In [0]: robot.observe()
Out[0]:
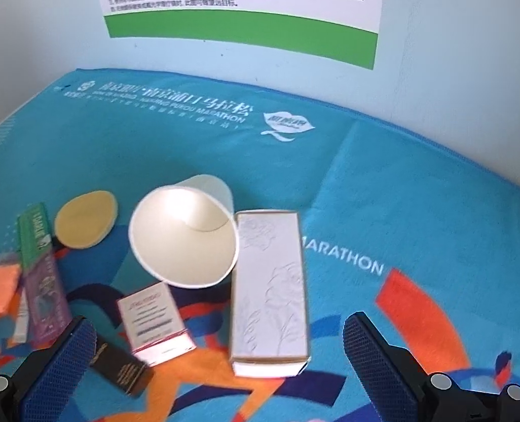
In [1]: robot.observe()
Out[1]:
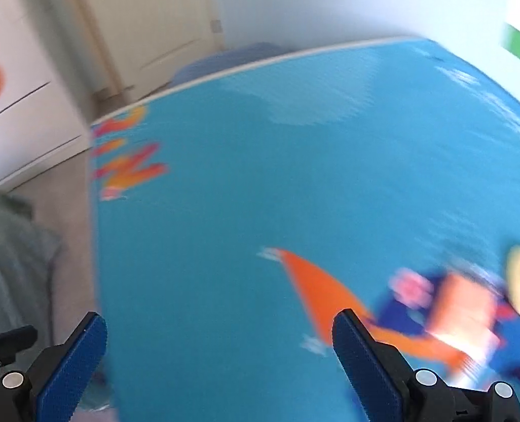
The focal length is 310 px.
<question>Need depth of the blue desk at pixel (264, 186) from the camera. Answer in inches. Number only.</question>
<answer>12.1</answer>
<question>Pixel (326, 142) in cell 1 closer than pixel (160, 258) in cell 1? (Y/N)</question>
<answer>N.</answer>
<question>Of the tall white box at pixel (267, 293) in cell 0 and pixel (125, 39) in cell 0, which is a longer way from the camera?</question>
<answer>pixel (125, 39) in cell 0</answer>
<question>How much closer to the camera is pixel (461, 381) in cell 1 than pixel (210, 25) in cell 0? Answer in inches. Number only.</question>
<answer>8.9</answer>
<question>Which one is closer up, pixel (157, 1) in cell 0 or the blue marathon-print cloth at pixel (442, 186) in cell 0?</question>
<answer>blue marathon-print cloth at pixel (442, 186) in cell 0</answer>
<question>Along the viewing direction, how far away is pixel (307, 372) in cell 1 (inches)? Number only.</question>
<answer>7.9</answer>
